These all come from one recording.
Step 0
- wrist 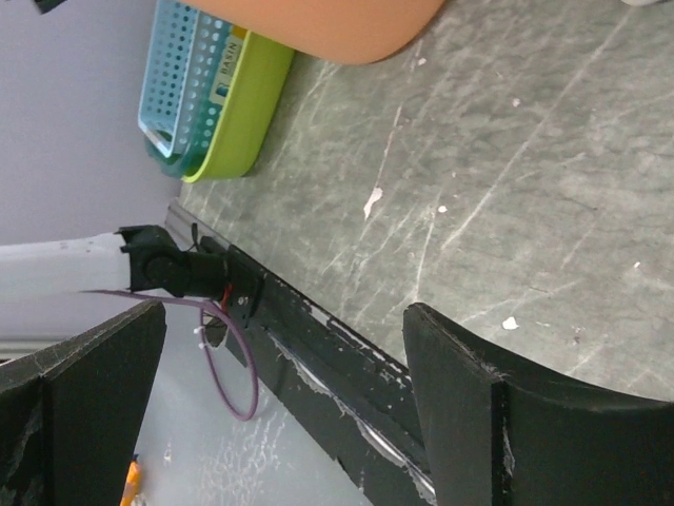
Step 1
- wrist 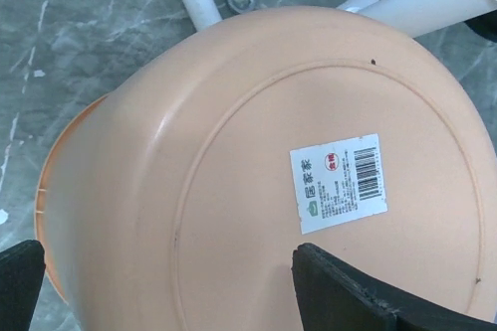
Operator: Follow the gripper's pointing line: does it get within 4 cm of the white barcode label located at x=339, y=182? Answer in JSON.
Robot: {"answer": false}
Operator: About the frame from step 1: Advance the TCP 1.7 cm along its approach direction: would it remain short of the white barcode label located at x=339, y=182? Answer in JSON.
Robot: {"answer": true}
